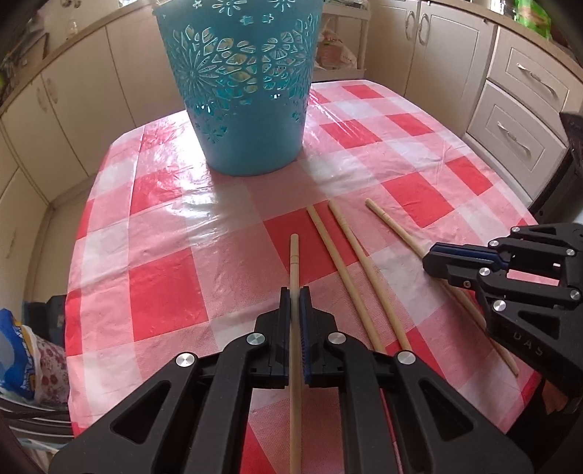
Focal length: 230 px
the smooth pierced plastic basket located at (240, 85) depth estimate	119 mm.
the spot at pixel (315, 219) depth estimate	164 mm.
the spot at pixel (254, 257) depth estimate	147 mm.
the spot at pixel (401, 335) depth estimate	114 mm.
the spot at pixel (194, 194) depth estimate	181 mm.
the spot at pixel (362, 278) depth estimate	138 mm.
